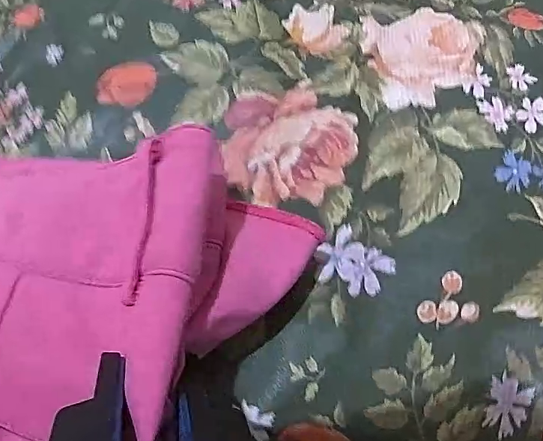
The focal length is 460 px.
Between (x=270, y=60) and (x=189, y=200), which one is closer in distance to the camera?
(x=189, y=200)

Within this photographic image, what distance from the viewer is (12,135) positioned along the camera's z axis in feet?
0.634

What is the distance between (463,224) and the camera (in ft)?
0.473

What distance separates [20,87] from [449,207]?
20.4 centimetres

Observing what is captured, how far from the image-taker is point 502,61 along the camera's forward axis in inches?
6.67

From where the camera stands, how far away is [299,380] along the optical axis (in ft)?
0.439

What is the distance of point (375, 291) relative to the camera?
14.3 centimetres

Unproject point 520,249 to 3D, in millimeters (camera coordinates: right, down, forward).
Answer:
(80, 7, 131)

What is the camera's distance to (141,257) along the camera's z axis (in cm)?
12.4

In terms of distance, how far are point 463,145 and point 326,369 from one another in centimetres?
9.5

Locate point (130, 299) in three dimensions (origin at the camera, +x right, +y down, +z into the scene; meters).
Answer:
(-0.038, 0.021, 0.119)

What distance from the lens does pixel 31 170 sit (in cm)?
14.8

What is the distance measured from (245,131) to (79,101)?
80 mm

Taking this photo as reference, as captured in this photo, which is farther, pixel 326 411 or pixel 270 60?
pixel 270 60

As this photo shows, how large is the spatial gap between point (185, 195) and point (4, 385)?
0.251 feet

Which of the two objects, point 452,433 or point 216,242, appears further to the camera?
point 216,242

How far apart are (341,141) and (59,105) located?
0.130 meters

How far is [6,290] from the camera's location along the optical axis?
123 millimetres

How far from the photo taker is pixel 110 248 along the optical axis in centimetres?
12.7

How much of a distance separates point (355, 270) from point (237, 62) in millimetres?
109

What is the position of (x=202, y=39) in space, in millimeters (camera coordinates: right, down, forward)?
(-29, -86, 207)

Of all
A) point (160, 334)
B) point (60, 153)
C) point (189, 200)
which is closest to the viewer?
point (160, 334)

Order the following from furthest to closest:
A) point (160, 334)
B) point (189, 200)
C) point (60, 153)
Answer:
point (60, 153) > point (189, 200) > point (160, 334)
